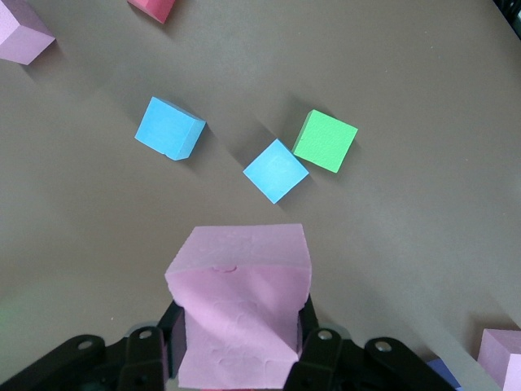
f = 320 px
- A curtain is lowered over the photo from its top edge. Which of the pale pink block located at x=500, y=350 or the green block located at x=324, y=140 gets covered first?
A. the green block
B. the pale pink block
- A
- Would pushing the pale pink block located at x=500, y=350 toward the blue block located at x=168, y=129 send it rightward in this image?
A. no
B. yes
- A
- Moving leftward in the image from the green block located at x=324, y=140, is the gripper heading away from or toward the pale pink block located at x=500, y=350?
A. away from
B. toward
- A
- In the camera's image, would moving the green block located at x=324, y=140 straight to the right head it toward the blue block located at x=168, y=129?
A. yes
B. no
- B
